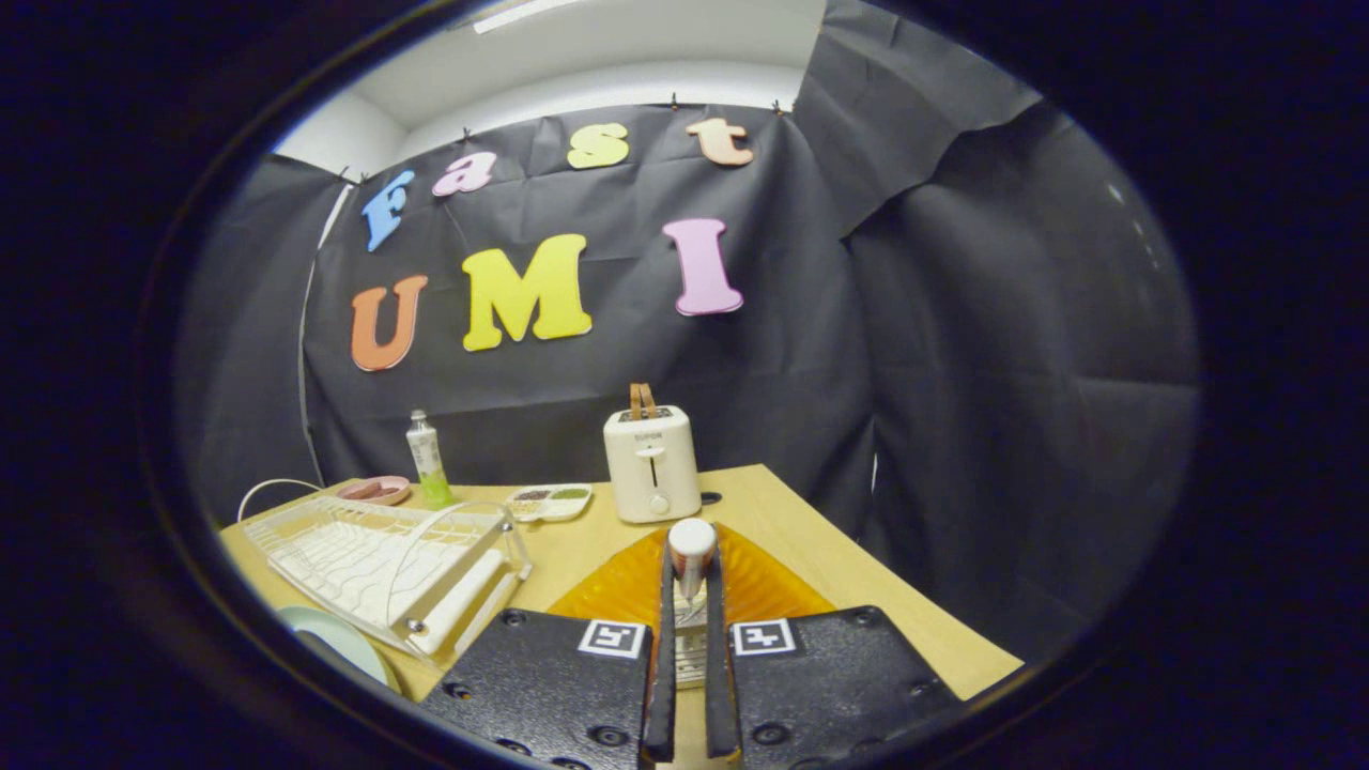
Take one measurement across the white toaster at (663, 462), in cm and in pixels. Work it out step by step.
Real size ≈ 11.3 cm
Opposite edges: (610, 470), (694, 458)
Apparent size = √((694 − 610)² + (470 − 458)²) = 85 px
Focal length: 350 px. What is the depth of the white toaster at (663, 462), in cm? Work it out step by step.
Distance = focal length × real size / apparent size = 350 × 11.3 / 85 = 46.5 cm
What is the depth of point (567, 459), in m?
0.75
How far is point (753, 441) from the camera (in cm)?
80.5
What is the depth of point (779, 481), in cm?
55.1
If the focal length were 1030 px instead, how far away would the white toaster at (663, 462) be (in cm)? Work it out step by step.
Distance = focal length × real size / apparent size = 1030 × 11.3 / 85 = 136.9 cm
